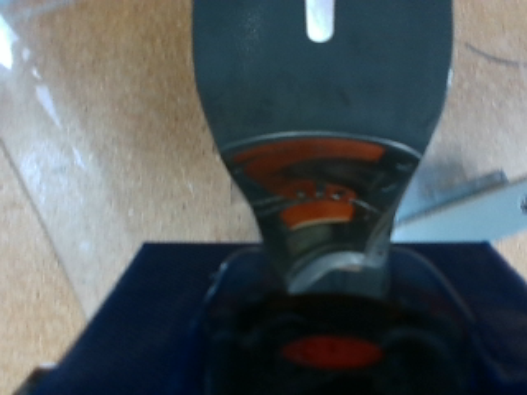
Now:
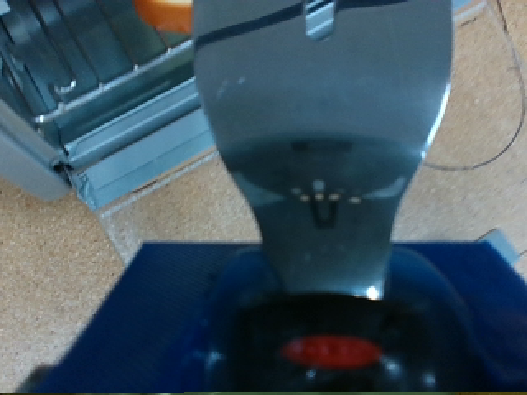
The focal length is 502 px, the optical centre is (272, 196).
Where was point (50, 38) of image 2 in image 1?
out of view
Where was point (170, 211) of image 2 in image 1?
[86, 34]
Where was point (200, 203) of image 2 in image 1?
[133, 31]
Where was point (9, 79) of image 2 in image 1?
out of view
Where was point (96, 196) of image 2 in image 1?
out of view
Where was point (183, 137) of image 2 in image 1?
out of view
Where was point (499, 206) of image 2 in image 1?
out of view
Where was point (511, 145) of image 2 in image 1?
out of view
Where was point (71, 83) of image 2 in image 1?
out of view
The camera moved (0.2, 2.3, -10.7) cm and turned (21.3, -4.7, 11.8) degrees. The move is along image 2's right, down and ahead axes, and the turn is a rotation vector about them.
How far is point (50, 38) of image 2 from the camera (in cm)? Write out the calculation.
Match in image 1: out of view, so can't triangulate
Depth ≈ 24.9 cm
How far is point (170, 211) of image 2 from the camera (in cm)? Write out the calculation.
Match in image 1: (86, 34)
Lens distortion: small
With the camera's turn undone = (86, 34) rotated by (-21.3, 4.7, -11.8) degrees = (128, 261)
Parallax in y = 261 - 211 = 50 px
Pixels from centre = 261 - 196 = 65 px
Depth = (focal length · move down - pixels from centre · move ahead) / parallax = (502 · 2.3 - 65 · (-10.7)) / 50 = (1154.6 - (-695.5)) / 50 = 1850.1 / 50 = 37.0 cm
